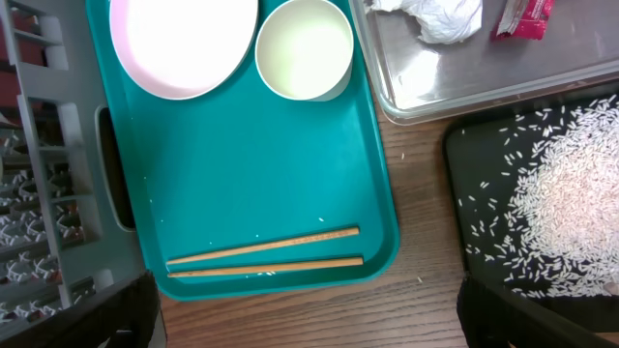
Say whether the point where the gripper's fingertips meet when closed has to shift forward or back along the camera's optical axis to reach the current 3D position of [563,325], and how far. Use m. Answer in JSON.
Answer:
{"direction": "back", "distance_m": 0.033}

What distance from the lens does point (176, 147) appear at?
373mm

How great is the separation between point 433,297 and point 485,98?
204 mm

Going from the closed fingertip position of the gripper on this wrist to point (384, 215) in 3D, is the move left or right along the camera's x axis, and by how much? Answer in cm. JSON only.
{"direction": "right", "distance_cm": 7.7}

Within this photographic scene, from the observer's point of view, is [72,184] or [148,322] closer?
[148,322]

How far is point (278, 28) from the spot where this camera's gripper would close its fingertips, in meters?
0.207

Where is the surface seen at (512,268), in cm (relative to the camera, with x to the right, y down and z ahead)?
(18.9, 8.8, 28.6)

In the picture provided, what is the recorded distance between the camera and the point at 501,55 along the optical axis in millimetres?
274

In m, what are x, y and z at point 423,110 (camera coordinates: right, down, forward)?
(0.103, -0.055, 0.277)

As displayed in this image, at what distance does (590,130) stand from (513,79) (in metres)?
0.074

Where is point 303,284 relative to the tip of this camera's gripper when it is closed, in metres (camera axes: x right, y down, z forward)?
(-0.004, 0.083, 0.236)

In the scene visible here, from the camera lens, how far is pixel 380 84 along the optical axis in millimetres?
297

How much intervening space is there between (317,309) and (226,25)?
12.86 inches

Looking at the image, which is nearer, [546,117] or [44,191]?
[546,117]

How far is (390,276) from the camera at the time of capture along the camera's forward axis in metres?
0.321

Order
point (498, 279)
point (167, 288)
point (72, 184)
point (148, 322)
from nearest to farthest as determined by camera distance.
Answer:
point (148, 322), point (498, 279), point (72, 184), point (167, 288)

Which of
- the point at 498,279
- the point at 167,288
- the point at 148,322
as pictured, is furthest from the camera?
the point at 167,288

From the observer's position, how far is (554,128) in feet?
0.877

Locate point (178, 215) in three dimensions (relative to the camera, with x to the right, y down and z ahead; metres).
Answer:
(-0.156, 0.052, 0.381)

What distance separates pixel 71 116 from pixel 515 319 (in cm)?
41.8

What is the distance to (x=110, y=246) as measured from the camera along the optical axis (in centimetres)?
35.6

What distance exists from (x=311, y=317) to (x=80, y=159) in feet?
1.016

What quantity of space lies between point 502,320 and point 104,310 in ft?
0.305

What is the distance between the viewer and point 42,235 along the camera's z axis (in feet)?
1.383

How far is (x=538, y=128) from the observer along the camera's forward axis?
0.889 feet

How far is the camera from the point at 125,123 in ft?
1.261

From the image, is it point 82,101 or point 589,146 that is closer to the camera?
point 589,146
